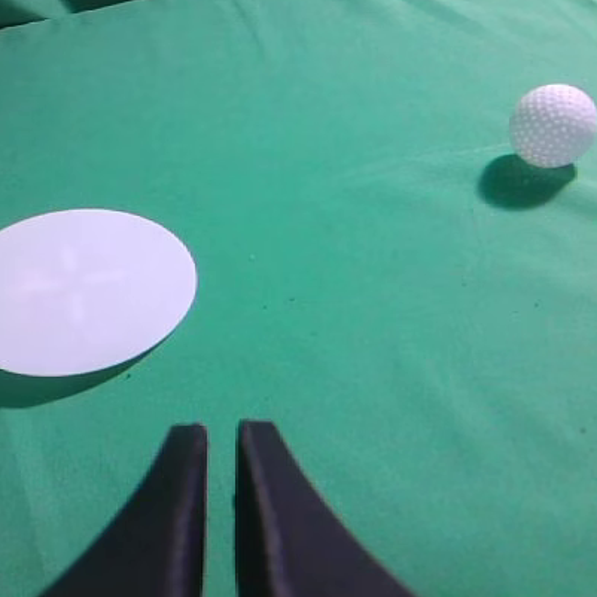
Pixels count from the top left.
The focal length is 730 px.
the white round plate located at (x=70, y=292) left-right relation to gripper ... left
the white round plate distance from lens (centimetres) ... 35.0
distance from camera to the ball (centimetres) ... 34.7
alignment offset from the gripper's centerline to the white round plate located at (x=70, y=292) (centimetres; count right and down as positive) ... [-7.1, +5.5]
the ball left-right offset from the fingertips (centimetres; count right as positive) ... +15.7
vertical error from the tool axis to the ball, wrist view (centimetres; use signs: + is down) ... -1.9
